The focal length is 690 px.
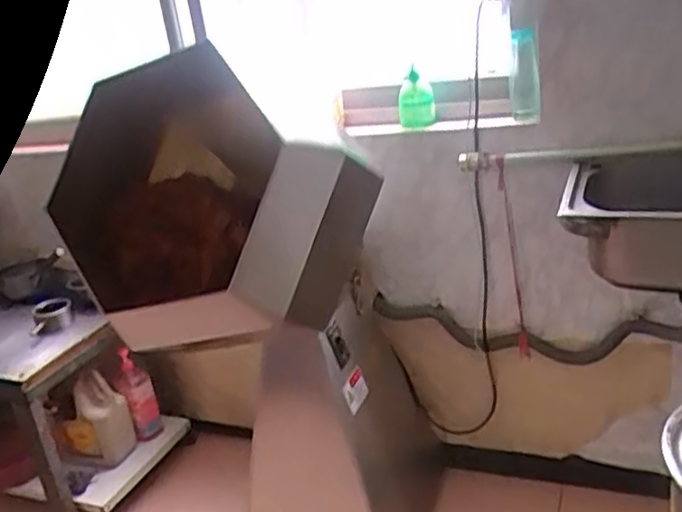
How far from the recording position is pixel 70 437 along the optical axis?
198.8 cm

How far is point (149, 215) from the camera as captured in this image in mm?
1216

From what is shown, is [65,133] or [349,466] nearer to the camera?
[349,466]

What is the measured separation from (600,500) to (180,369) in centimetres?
131.6

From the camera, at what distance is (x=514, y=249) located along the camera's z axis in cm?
167.4

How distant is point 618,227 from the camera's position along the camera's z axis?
117.9 centimetres

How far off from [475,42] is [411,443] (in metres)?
1.124

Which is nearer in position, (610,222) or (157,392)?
(610,222)

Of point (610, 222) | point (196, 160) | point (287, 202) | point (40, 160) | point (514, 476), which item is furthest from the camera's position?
point (40, 160)

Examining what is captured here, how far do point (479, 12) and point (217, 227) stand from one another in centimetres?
75.2

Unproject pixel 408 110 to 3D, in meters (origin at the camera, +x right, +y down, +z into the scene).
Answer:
(0.160, -0.345, 1.646)

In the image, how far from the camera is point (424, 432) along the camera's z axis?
2.001 m

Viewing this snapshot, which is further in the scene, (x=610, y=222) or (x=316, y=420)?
(x=316, y=420)

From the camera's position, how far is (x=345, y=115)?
5.908ft

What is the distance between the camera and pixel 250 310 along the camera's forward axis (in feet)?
3.469

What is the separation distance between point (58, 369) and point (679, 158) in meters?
1.530

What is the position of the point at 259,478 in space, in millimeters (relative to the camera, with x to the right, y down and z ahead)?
(-226, 615, 1910)

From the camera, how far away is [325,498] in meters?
1.791

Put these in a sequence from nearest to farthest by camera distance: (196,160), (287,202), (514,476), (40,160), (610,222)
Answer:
1. (287,202)
2. (610,222)
3. (196,160)
4. (514,476)
5. (40,160)

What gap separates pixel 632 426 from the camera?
1670 mm

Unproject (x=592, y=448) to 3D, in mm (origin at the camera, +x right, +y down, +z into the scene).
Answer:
(641, 489, 1759)

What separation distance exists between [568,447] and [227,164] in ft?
3.755

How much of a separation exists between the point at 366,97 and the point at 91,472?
50.52 inches
